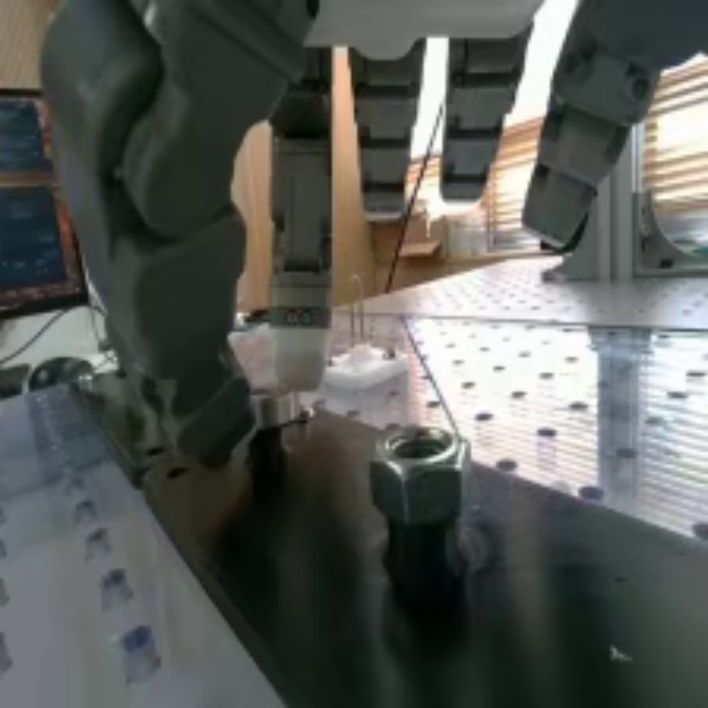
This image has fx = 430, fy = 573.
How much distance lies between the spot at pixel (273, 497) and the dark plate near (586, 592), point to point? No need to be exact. 77 millimeters
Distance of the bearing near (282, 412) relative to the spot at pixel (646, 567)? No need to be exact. 97 millimeters
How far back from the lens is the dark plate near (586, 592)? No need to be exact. 75 millimeters
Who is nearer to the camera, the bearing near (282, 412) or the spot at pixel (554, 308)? the bearing near (282, 412)
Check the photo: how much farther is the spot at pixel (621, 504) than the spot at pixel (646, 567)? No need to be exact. 27 millimeters
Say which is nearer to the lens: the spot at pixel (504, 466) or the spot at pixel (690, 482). the spot at pixel (690, 482)
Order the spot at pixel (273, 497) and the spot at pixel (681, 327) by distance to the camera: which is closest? the spot at pixel (273, 497)
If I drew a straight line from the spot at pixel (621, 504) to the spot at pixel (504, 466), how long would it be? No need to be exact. 33 millimeters
